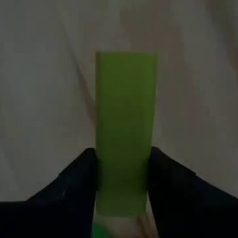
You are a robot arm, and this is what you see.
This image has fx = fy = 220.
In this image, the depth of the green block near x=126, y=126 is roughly 3.5 inches.
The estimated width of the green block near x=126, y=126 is 0.9 inches.
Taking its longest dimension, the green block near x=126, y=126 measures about 2.9 inches.
